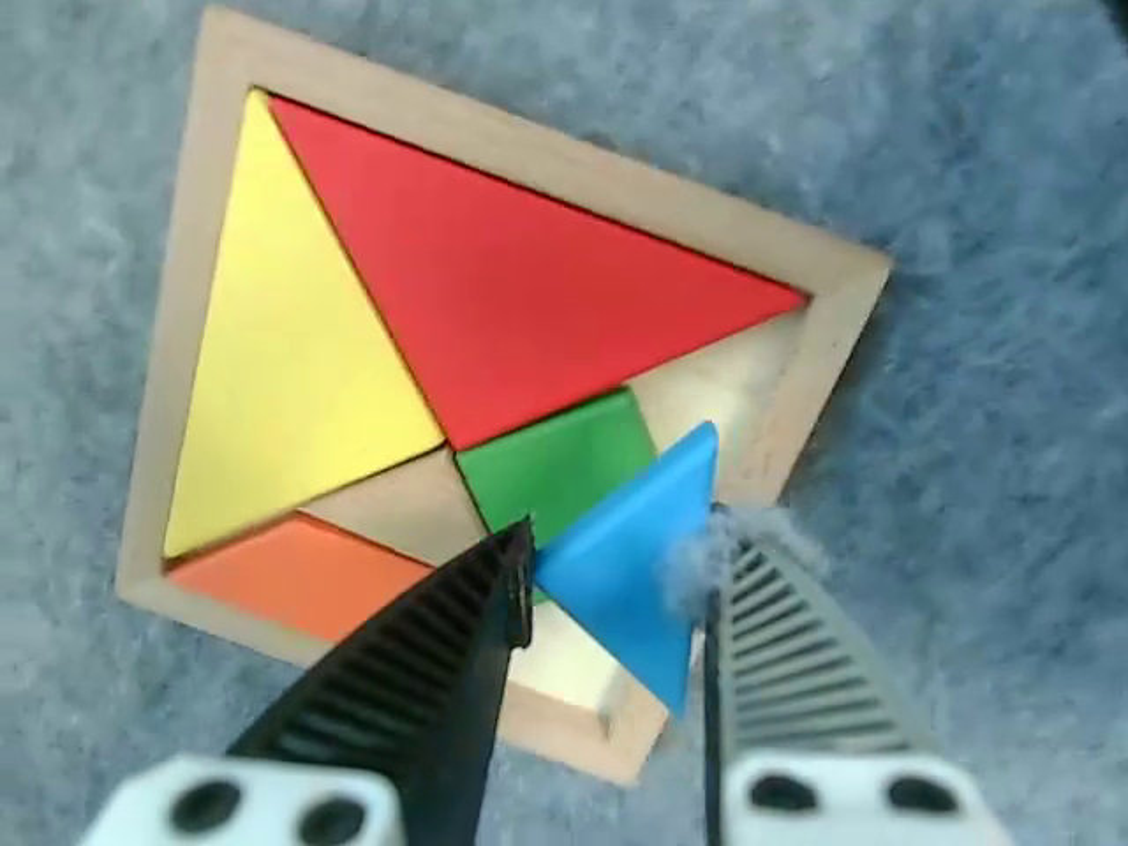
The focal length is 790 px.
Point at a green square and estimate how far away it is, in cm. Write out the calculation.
Position in the image: (564, 466)
Edge pixels: (479, 509), (650, 439)
Size in the image = sqrt((650 - 479)^2 + (509 - 439)^2) = 185 px
Actual size: about 3.6 cm
Depth = focal length * actual size / size in the image = 790 * 3.6 / 185 = 15.4 cm
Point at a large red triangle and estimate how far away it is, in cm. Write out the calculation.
Position in the image: (531, 291)
Edge pixels: (447, 439), (539, 193)
Size in the image = sqrt((539 - 447)^2 + (439 - 193)^2) = 263 px
Actual size: about 4.8 cm
Depth = focal length * actual size / size in the image = 790 * 4.8 / 263 = 14.4 cm
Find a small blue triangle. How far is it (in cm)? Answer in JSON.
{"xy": [637, 557], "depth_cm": 12.4}
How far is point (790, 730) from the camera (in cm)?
8.3
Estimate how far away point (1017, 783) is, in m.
0.173
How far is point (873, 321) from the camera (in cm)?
14.4
